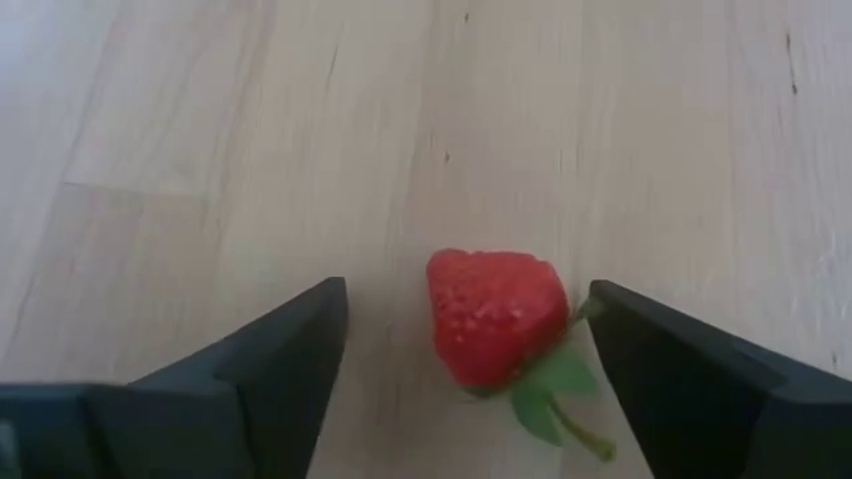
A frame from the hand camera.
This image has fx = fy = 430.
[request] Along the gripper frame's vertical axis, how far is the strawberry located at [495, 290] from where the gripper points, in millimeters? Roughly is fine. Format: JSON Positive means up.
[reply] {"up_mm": 10}
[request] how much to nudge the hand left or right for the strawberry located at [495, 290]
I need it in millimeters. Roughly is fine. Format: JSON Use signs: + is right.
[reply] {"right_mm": 5}
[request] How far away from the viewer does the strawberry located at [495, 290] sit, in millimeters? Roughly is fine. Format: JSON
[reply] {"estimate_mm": 97}
